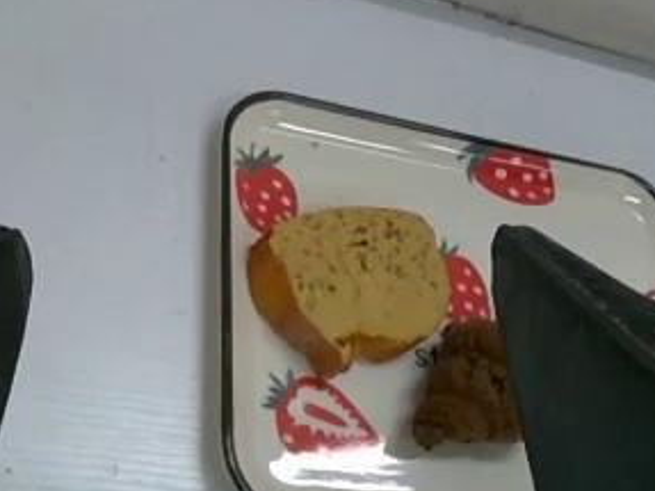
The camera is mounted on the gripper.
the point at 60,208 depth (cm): 48
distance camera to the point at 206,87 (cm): 56
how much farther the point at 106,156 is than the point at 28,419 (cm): 8
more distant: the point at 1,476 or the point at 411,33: point at 411,33
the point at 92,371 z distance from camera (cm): 44
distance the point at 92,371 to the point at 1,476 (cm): 6
